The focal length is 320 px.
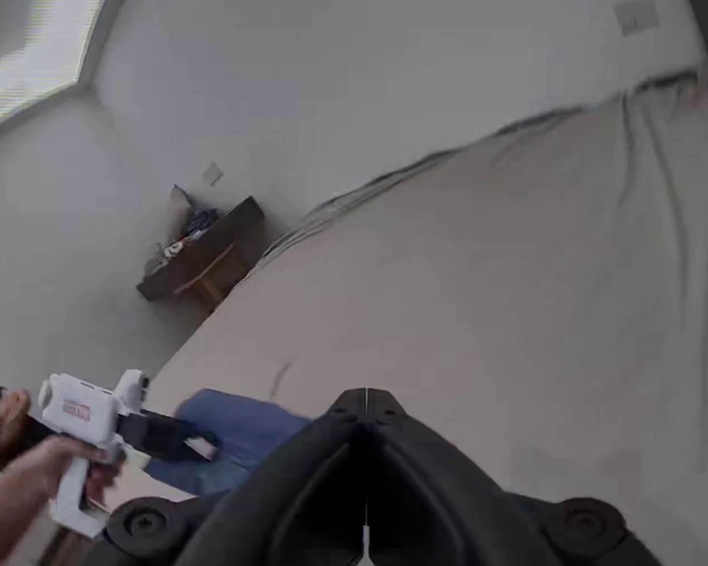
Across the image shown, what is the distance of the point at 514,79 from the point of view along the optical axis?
870 millimetres

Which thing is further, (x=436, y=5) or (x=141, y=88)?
(x=141, y=88)

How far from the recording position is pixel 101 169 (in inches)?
71.07

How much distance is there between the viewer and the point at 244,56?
45.95 inches

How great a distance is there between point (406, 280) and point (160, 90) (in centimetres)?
189.0

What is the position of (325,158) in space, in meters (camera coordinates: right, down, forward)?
(-0.135, -0.573, 1.398)

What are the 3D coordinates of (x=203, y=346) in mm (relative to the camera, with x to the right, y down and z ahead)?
(-490, 210, 958)

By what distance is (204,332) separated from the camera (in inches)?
41.60

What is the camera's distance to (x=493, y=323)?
41.2 centimetres

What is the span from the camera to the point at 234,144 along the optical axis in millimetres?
1535

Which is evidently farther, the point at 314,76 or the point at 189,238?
the point at 189,238

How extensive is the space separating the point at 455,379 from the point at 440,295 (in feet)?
0.594

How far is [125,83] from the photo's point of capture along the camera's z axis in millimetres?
1494

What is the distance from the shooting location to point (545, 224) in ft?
1.634

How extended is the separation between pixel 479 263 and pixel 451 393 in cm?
25.5

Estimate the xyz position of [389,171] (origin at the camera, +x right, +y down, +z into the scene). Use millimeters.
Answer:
(153, -482, 1320)

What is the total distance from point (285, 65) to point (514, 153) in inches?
39.85

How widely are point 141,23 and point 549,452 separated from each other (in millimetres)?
2366

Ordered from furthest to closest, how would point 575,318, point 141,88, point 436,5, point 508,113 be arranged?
point 141,88
point 508,113
point 436,5
point 575,318

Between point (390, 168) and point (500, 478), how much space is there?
4.134 feet

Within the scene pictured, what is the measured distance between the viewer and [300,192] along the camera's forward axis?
5.232 ft

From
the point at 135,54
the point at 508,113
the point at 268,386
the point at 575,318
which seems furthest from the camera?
the point at 135,54
